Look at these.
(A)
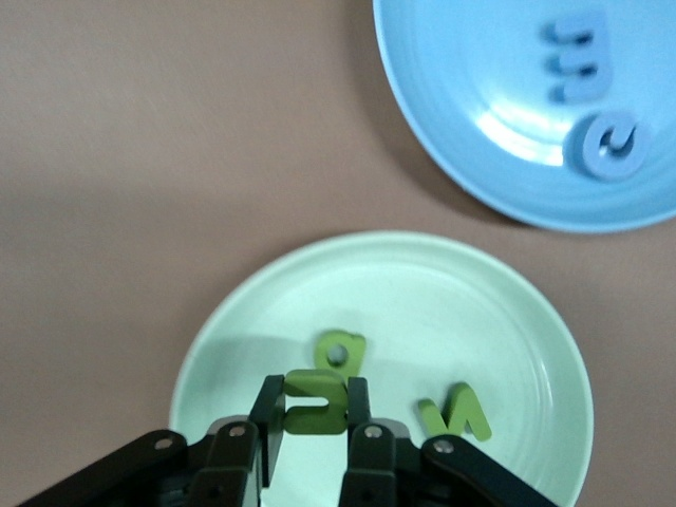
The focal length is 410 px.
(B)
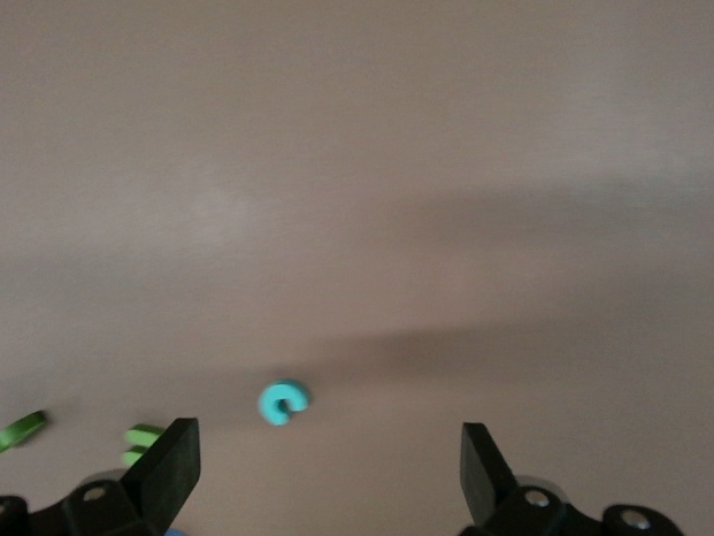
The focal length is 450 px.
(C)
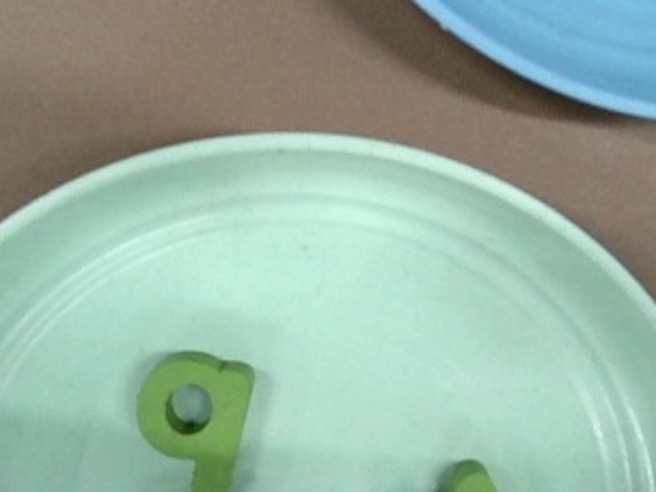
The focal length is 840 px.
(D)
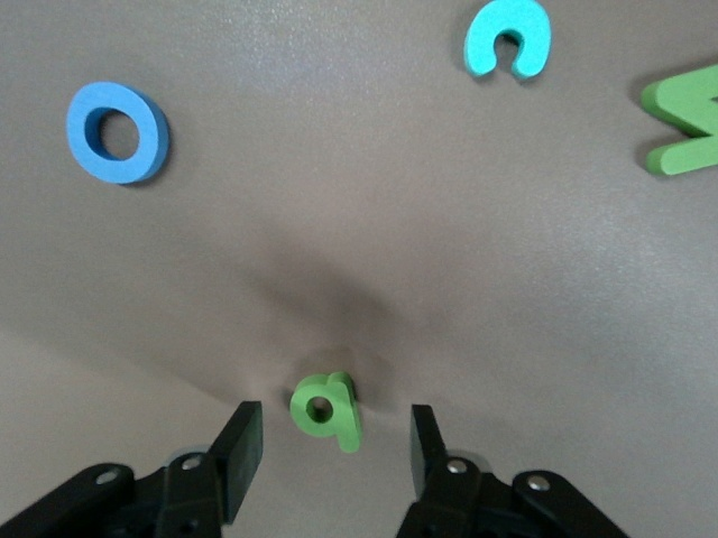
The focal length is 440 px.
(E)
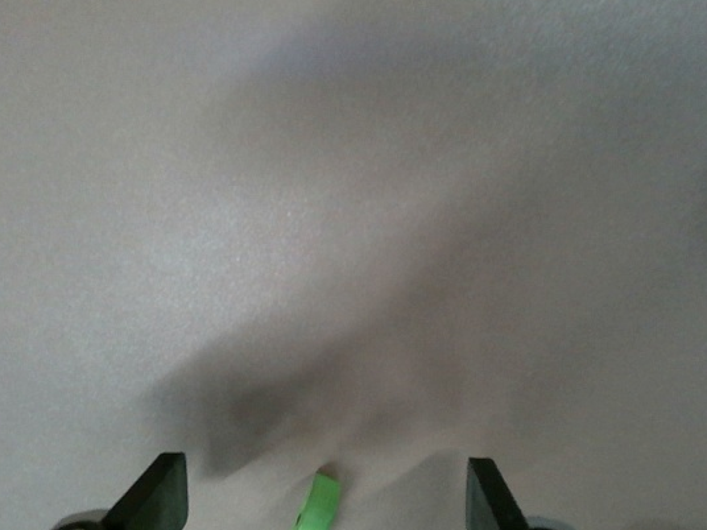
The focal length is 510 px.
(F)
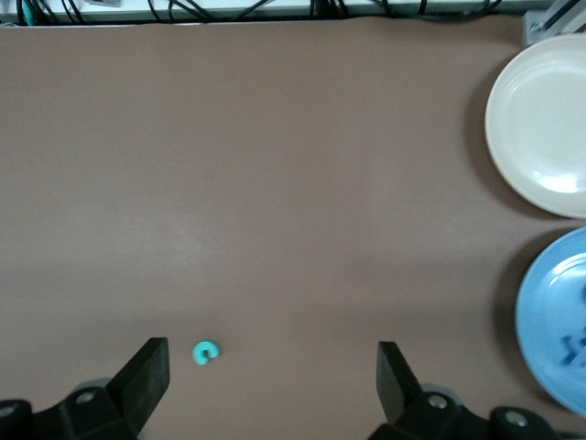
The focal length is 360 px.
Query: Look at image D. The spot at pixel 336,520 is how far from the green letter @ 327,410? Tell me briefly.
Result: Best guess: 2.3 inches.
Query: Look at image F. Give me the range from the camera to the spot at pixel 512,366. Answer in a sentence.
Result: The camera is 14.9 inches from the spot at pixel 512,366.
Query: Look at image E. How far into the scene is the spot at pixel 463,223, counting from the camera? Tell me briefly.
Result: 5.7 inches from the camera.
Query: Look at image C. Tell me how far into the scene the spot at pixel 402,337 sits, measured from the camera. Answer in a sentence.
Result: I'd estimate 7.6 inches.
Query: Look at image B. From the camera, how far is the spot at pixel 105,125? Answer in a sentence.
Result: The camera is 9.9 inches from the spot at pixel 105,125.
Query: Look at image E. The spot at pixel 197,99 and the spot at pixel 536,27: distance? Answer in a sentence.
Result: It comes to 3.6 inches.
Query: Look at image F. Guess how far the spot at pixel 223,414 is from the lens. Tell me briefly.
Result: About 15.0 inches from the camera.
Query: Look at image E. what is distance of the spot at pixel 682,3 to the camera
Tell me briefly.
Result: Somewhere near 5.2 inches.
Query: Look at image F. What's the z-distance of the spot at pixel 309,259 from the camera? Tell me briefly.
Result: Somewhere near 15.5 inches.
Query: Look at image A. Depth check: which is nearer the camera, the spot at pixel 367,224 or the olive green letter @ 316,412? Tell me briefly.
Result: The olive green letter @ 316,412, I think.
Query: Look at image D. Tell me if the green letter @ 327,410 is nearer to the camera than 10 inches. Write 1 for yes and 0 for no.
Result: 1
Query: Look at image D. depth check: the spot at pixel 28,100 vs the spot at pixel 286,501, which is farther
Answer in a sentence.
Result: The spot at pixel 286,501 is farther.
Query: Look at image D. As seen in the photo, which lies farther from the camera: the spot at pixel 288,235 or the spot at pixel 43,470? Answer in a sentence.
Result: It would be the spot at pixel 43,470.
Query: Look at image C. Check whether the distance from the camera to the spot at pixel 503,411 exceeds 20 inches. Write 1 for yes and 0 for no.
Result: 0
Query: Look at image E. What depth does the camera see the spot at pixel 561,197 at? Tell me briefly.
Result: Somewhere near 5.6 inches.
